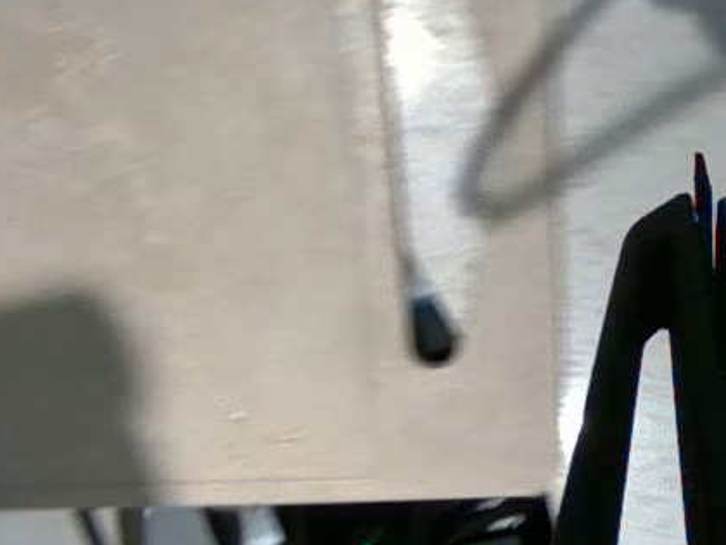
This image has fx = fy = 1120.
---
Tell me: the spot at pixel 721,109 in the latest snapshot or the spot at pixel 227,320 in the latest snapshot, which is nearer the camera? The spot at pixel 721,109 in the latest snapshot
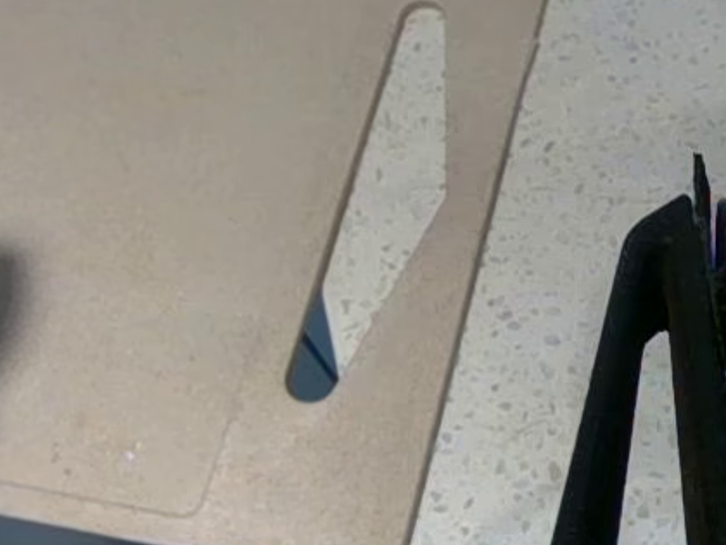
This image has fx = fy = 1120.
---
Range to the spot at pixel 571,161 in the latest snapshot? 39.7cm
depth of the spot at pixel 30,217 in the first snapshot 39.8cm
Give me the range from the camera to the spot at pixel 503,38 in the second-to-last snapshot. 34.9cm
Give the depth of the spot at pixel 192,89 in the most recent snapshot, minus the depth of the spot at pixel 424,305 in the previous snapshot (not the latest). 6.2cm
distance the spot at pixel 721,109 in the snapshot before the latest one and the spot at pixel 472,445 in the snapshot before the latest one 14.1cm
